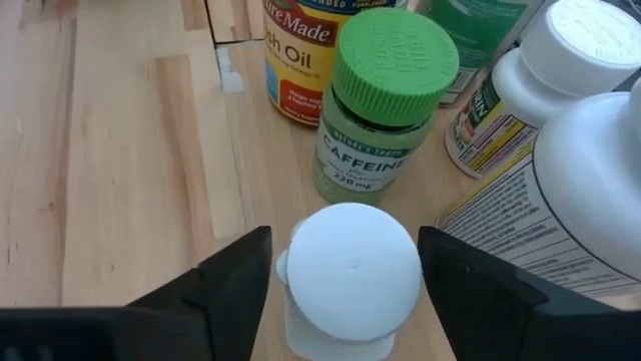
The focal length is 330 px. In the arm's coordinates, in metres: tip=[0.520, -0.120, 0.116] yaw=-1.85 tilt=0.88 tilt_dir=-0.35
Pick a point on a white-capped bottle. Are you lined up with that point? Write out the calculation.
White-capped bottle: pixel (349, 281)
Going straight down, the gripper lands at: (349, 237)
Gap right in the picture ≈ -0.003 m
Gap up in the picture ≈ -0.018 m
Picture right, in the arm's axes = (cos(yaw), sin(yaw)) = (cos(-1.85), sin(-1.85)) = (-0.276, -0.961)
Picture up, in the arm's axes = (-sin(yaw), cos(yaw)) = (0.961, -0.276)
Move = gap right * picture right + gap up * picture up = -0.003 * (-0.276, -0.961) + (-0.018) * (0.961, -0.276) = (-0.016, 0.008) m
New position = tip + move = (0.520, -0.120) + (-0.016, 0.008) = (0.504, -0.112) m
Length of the move = sqrt((-0.016)^2 + 0.008^2) = 0.018 m
Lined up (within 0.02 m)? 0.018 < 0.02, so yes
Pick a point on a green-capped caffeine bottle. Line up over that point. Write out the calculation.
Green-capped caffeine bottle: pixel (386, 100)
Going straight down, the gripper lands at: (349, 237)
Gap right in the picture ≈ 0.012 m
Gap up in the picture ≈ 0.043 m
Picture right, in the arm's axes = (cos(yaw), sin(yaw)) = (cos(-1.85), sin(-1.85)) = (-0.276, -0.961)
Picture up, in the arm's axes = (-sin(yaw), cos(yaw)) = (0.961, -0.276)
Move = gap right * picture right + gap up * picture up = 0.012 * (-0.276, -0.961) + 0.043 * (0.961, -0.276) = (0.038, -0.023) m
New position = tip + move = (0.520, -0.120) + (0.038, -0.023) = (0.558, -0.143) m
Length of the move = sqrt(0.038^2 + (-0.023)^2) = 0.044 m
Lined up before the move (within 0.02 m)? 0.044 >= 0.02, so no
